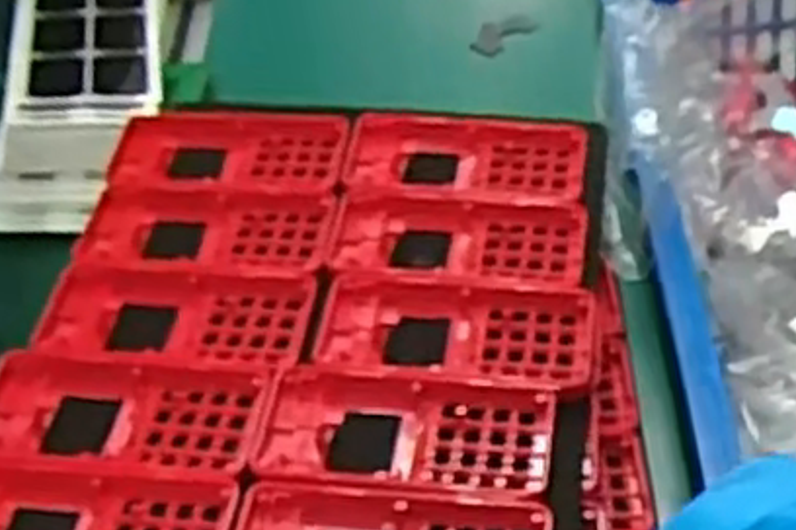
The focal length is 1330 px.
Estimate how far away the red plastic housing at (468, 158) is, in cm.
70.0
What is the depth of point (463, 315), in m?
0.608
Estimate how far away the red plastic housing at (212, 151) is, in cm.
70.4
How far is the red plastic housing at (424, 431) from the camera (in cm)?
57.1
